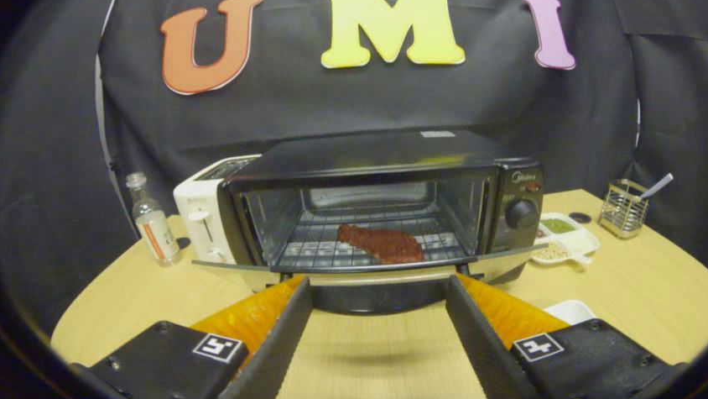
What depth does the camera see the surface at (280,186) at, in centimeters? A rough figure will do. 25 cm
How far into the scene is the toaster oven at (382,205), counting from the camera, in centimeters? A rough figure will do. 49 cm
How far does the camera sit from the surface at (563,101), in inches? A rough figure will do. 22 in
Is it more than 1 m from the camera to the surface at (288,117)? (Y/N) N
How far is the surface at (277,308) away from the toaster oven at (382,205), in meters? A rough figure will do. 0.39 m
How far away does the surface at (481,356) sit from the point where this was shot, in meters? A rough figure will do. 0.08 m
